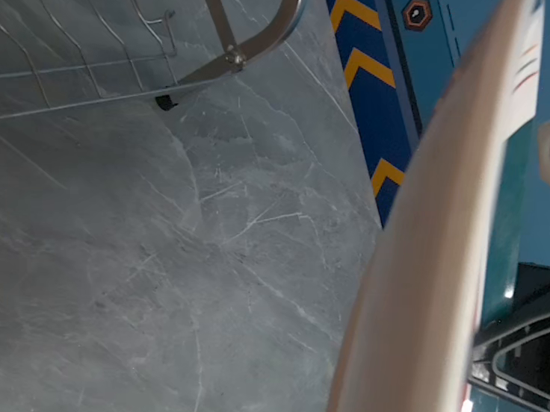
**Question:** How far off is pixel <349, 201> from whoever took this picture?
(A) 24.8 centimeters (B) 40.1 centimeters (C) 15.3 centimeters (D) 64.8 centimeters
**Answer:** (D)

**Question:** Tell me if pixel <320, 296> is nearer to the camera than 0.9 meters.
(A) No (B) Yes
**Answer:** (B)

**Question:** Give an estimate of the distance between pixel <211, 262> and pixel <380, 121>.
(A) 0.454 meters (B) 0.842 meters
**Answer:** (A)

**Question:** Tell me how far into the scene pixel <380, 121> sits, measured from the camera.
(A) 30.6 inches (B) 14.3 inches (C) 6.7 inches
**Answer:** (A)

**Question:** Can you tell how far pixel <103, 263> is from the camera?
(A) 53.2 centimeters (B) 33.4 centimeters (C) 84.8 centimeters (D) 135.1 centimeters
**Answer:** (B)

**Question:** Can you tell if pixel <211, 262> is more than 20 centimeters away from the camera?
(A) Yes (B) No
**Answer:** (A)

